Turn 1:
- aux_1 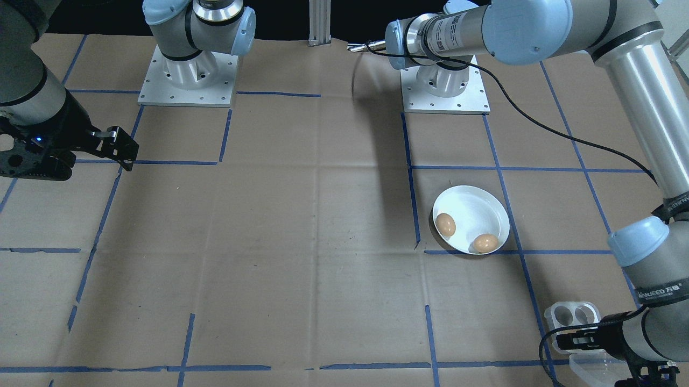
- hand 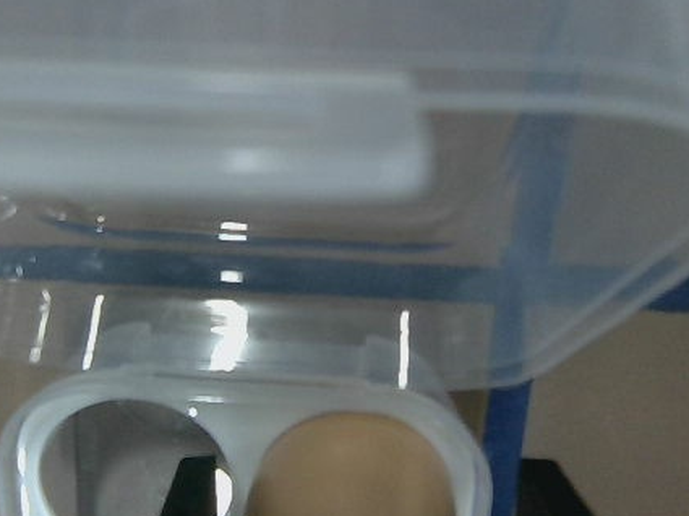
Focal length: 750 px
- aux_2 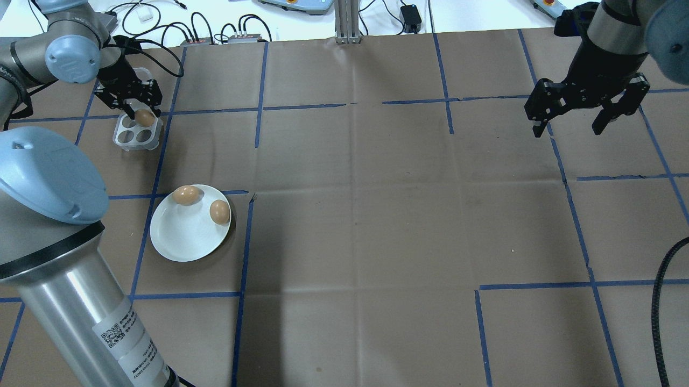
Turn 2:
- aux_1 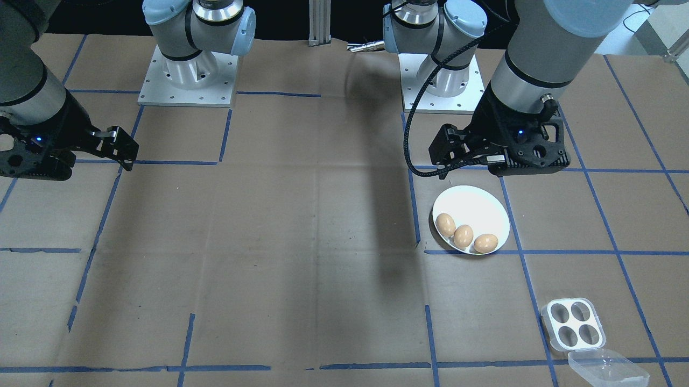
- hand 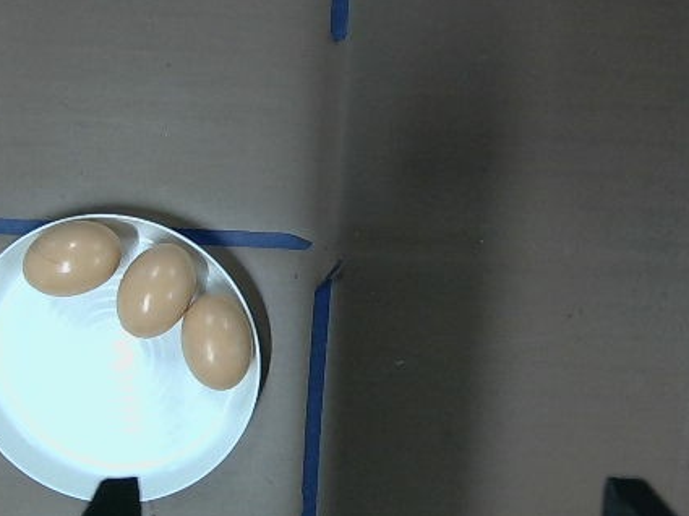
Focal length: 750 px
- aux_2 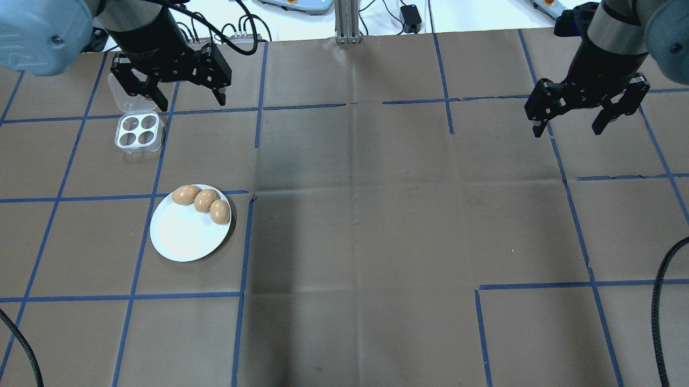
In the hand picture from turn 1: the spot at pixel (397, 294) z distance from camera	173 millimeters.
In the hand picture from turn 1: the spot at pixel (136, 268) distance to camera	172 millimeters.
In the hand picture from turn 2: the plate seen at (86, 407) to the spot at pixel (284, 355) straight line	130 millimeters.
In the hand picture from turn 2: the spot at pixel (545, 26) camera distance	433 millimeters.
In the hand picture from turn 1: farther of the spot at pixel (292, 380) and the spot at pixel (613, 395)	The spot at pixel (613, 395).
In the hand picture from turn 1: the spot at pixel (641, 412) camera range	186 millimeters.
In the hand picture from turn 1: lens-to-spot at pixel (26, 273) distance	172 millimeters.
